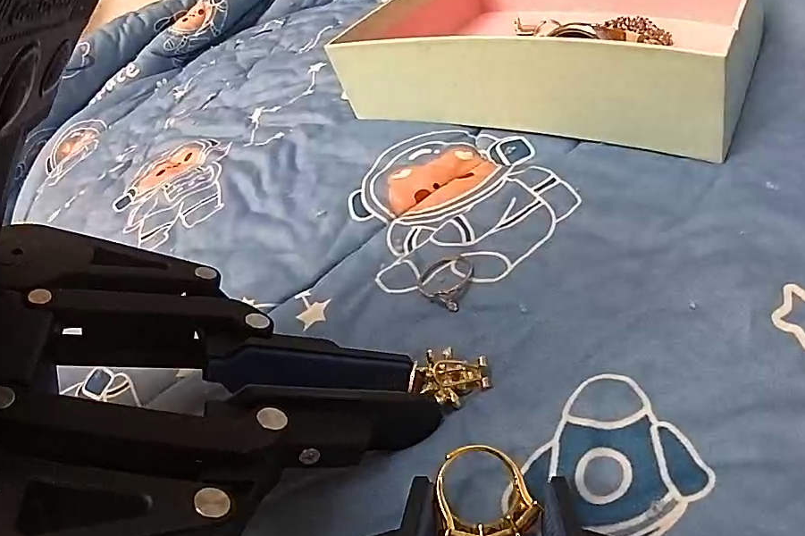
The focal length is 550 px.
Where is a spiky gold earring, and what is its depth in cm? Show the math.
Pixel: (455, 379)
Edge pixels: (412, 369), (489, 388)
Size in pixels = √((489 − 412)² + (388 − 369)²) = 79 px
True size ≈ 2.2 cm
Depth = focal length × true size ÷ size in pixels = 550 × 2.2 ÷ 79 = 15.3 cm
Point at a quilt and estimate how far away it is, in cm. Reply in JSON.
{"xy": [801, 238], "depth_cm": 15.6}
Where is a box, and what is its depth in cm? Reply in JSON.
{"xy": [550, 60], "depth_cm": 19.4}
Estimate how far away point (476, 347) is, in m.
0.160
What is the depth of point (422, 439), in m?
0.143
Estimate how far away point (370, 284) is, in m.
0.188
